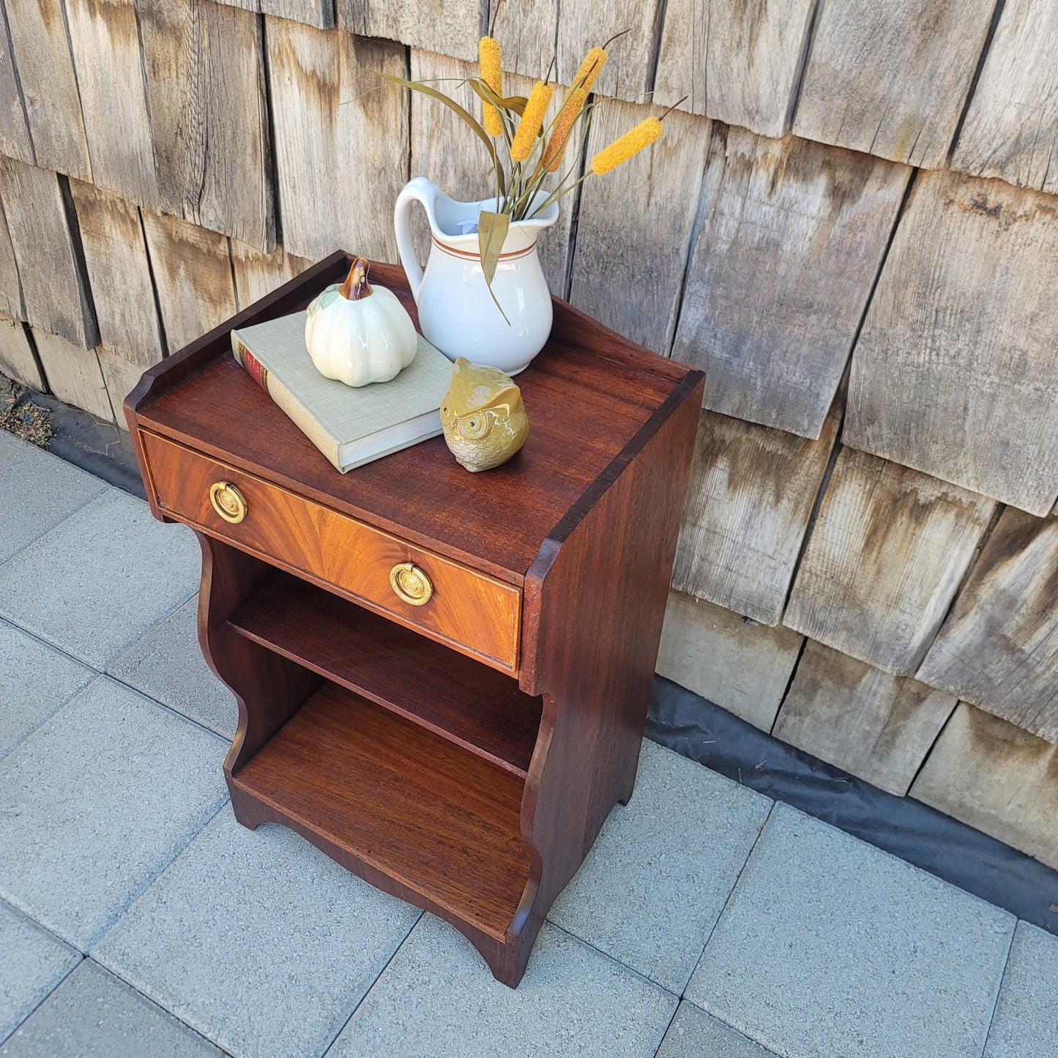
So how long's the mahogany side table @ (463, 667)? Maybe 79 cm.
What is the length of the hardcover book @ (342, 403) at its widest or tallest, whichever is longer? About 22 cm.
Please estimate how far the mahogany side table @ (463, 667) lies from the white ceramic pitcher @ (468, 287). 45 cm or so.
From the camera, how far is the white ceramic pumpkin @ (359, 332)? Roughly 148 cm from the viewpoint.
